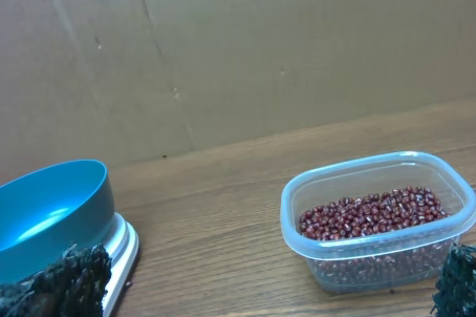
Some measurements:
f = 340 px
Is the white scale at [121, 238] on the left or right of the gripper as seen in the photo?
left

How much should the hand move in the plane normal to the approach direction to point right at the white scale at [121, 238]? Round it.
left 0.18 m; down 0.18 m

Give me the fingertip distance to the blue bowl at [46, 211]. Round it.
0.44 m

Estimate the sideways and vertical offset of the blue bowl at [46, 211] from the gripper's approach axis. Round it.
left 0.29 m; down 0.18 m

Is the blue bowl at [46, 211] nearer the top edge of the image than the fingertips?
yes

